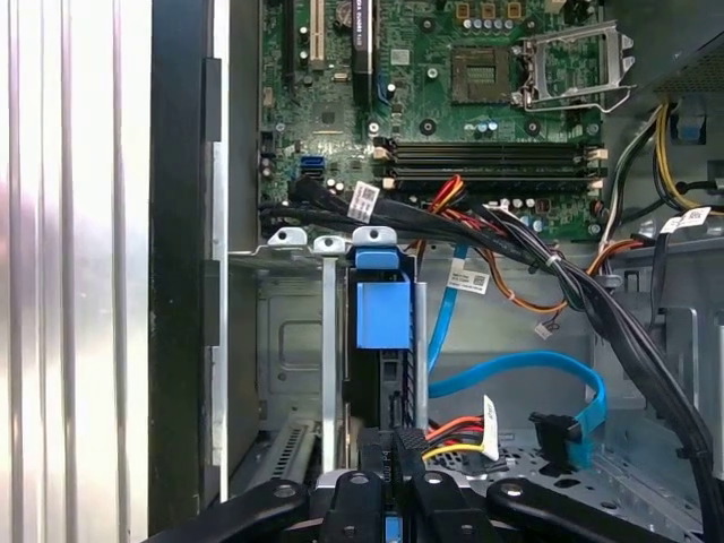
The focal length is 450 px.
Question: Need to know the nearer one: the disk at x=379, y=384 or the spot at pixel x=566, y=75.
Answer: The disk at x=379, y=384.

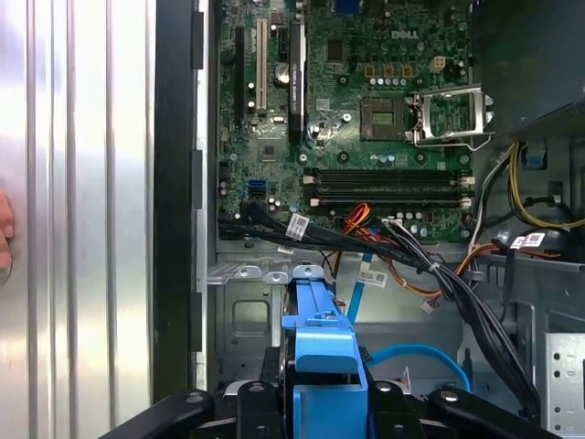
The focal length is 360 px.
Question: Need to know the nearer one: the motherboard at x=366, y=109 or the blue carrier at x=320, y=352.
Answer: The blue carrier.

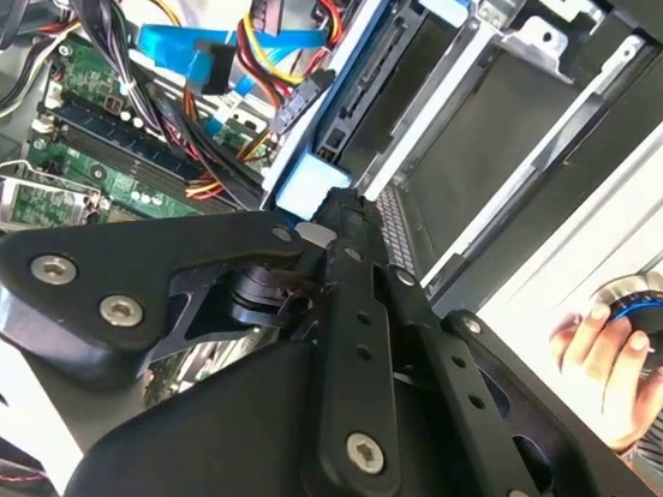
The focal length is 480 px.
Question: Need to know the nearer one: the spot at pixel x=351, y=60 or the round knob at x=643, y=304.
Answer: The spot at pixel x=351, y=60.

